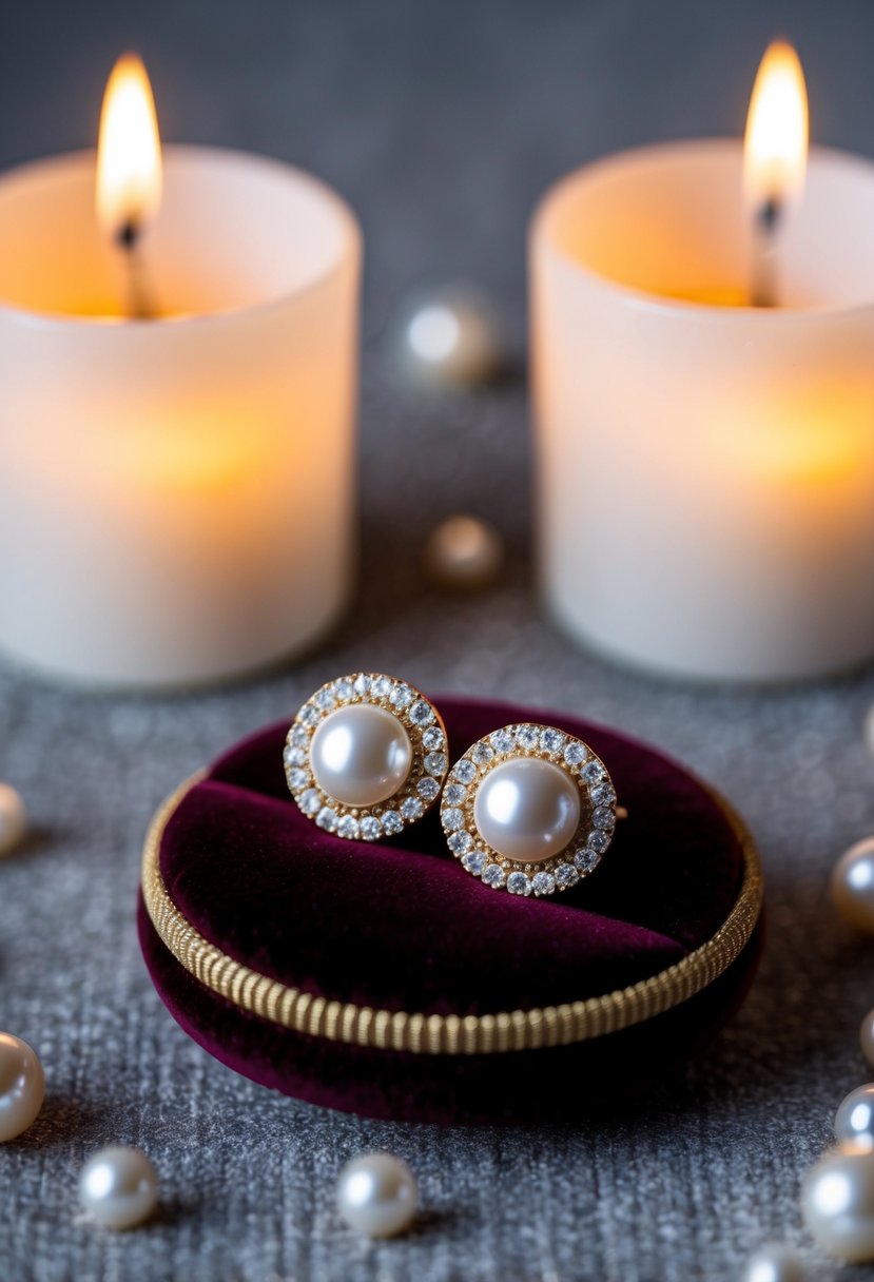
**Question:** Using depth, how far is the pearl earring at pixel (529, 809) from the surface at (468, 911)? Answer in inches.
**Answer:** ~0.4 in

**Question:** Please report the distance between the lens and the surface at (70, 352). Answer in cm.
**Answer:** ~29.4 cm

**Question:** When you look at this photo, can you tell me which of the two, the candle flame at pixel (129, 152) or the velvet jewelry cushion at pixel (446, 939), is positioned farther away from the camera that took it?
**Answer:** the candle flame

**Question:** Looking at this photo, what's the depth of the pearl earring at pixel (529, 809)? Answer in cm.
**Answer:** ~24.9 cm

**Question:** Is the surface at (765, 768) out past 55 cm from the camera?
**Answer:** nope

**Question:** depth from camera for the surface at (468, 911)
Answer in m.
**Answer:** ~0.248 m

